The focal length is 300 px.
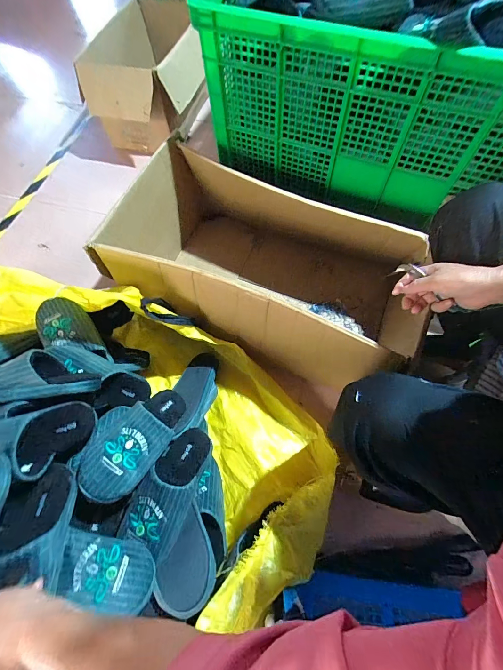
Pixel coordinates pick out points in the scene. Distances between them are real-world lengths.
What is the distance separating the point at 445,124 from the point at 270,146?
1.353ft

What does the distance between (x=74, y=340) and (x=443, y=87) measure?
92.3 centimetres

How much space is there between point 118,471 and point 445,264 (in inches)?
25.14

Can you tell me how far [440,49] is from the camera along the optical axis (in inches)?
20.35

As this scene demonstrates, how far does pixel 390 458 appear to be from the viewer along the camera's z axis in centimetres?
38.0

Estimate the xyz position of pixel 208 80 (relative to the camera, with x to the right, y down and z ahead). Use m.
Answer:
(-0.108, -0.638, 0.751)

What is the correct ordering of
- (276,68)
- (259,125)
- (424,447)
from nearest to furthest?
(424,447), (276,68), (259,125)

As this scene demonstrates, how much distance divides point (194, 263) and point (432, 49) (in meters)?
0.751

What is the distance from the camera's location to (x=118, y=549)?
475 millimetres

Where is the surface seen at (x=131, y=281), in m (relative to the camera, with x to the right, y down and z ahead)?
(-0.301, -0.135, 0.751)

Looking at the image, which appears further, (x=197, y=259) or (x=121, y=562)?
(x=197, y=259)

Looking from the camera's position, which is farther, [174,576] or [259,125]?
[259,125]

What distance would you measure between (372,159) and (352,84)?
164 mm

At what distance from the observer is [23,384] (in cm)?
55.5

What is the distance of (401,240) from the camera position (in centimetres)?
74.6

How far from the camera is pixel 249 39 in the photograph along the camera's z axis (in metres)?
0.632

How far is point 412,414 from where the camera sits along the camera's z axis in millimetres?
366

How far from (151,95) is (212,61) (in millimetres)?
378

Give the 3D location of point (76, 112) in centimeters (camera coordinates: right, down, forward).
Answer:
(-78.8, -100.4, 134.8)

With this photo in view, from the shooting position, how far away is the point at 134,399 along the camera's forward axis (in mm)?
731

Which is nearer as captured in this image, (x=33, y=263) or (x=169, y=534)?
(x=169, y=534)

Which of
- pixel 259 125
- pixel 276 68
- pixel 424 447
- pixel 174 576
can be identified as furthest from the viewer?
pixel 259 125

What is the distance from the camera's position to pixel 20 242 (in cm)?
102.3
